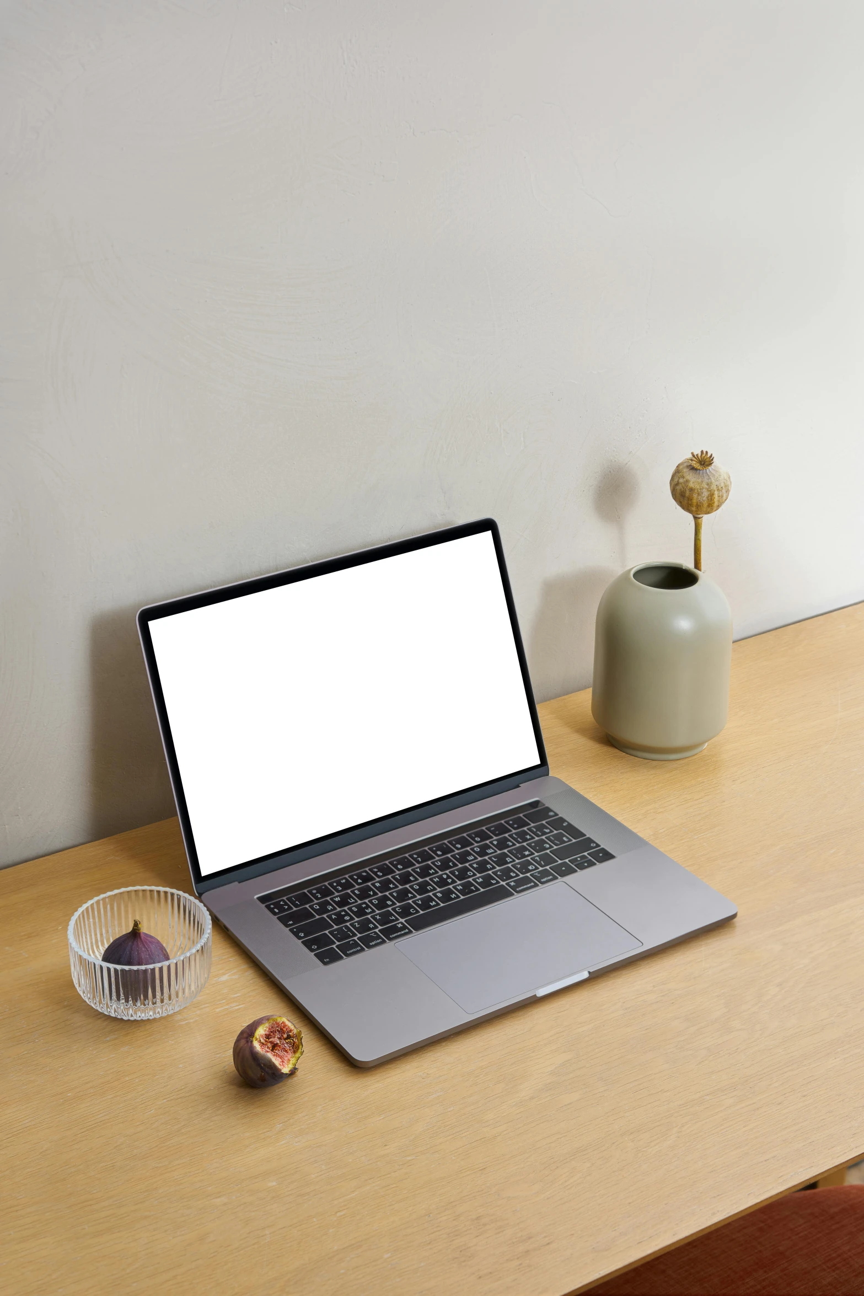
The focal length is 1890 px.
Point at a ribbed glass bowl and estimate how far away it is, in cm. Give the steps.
Pixel: (154, 978)
Endpoints: (71, 967), (212, 936)
Apparent span = sqrt((212 - 71)**2 + (967 - 936)**2) = 144 px
Physical span ~ 10.4 cm
Depth = focal length * physical span / apparent span = 1890 * 10.4 / 144 = 136.5 cm
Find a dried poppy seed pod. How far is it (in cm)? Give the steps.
Pixel: (699, 493)
Endpoints: (697, 571), (701, 450)
Apparent span = sqrt((701 - 697)**2 + (571 - 450)**2) = 121 px
Physical span ~ 10.6 cm
Depth = focal length * physical span / apparent span = 1890 * 10.6 / 121 = 165.6 cm
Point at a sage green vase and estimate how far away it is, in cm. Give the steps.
Pixel: (664, 661)
Endpoints: (658, 760), (666, 563)
Apparent span = sqrt((666 - 658)**2 + (760 - 563)**2) = 197 px
Physical span ~ 16.9 cm
Depth = focal length * physical span / apparent span = 1890 * 16.9 / 197 = 162.1 cm
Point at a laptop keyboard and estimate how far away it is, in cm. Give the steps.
Pixel: (434, 882)
Endpoints: (284, 926), (590, 837)
Apparent span = sqrt((590 - 284)**2 + (926 - 837)**2) = 319 px
Physical span ~ 24.9 cm
Depth = focal length * physical span / apparent span = 1890 * 24.9 / 319 = 147.5 cm
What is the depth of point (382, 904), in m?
1.452
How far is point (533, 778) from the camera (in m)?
1.608
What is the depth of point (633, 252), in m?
1.654
